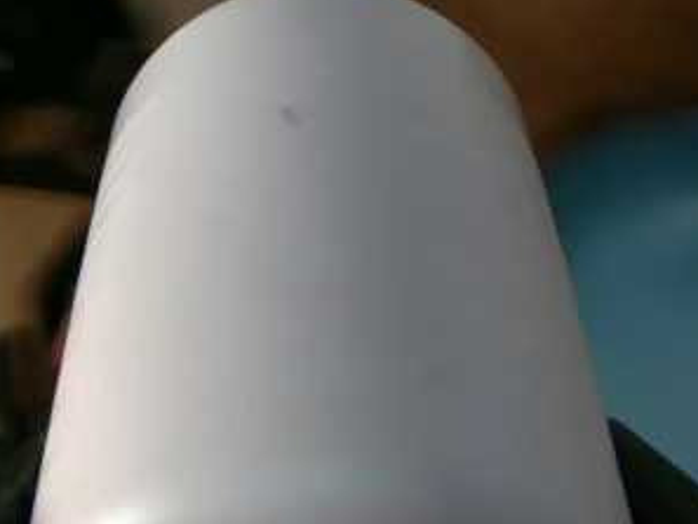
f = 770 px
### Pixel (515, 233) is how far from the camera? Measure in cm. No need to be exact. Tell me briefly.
From the lens, pixel (515, 233) is about 8 centimeters away.

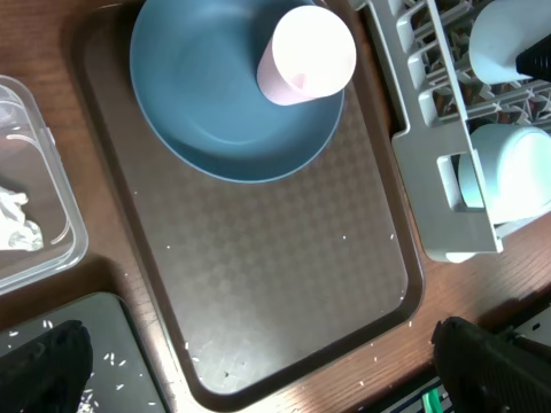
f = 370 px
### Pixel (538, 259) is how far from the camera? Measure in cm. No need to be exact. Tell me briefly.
From the lens, pixel (538, 259) is about 55 centimeters away.

